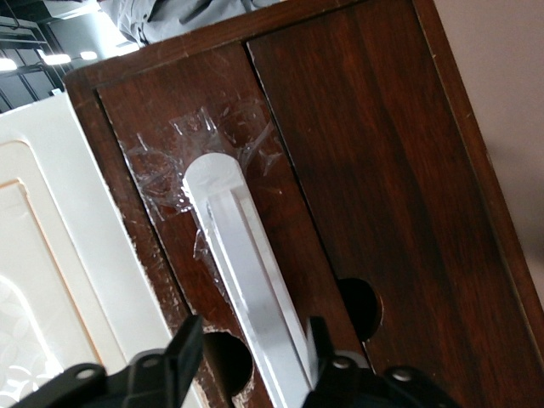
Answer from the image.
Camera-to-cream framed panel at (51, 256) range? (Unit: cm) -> 17.2
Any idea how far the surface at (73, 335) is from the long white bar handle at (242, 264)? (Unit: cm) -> 10.4
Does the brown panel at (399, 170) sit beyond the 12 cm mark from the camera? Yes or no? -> Yes
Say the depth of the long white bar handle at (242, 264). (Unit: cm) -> 15.5
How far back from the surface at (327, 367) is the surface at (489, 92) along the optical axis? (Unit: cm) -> 7.3
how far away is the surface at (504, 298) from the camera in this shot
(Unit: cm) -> 20.8
